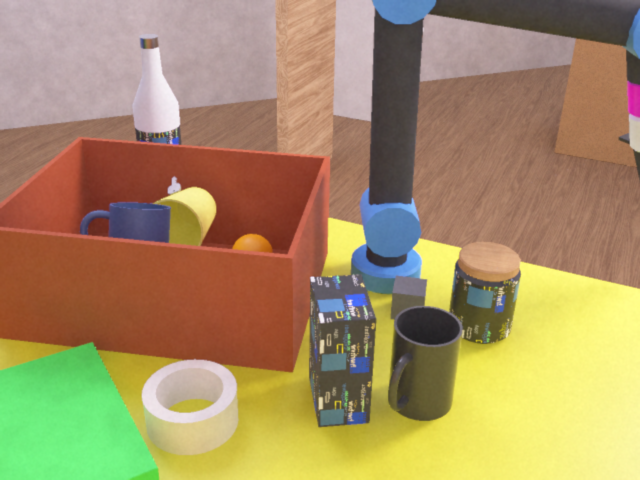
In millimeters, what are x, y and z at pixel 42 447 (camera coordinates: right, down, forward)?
(-298, 223, 790)

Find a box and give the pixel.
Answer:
(341, 349)

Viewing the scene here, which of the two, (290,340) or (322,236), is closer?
(290,340)

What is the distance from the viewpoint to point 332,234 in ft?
4.086

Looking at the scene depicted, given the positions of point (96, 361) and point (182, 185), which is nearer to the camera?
point (96, 361)

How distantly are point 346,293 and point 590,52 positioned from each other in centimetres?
265.3

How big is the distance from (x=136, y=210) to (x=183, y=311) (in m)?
0.146

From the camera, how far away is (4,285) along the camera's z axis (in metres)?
0.938

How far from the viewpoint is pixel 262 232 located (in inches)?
46.55

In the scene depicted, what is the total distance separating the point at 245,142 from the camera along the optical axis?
3.393m

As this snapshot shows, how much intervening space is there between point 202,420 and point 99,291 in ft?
0.772

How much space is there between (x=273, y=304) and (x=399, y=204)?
25.8 cm

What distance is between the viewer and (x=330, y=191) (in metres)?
2.962

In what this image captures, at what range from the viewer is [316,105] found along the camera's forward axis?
2.970 m

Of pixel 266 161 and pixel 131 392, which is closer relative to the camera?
pixel 131 392

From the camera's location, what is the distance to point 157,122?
122.4cm

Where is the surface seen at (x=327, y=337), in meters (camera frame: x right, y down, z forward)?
(0.008, 0.104, 0.786)

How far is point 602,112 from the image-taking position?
317.0 centimetres
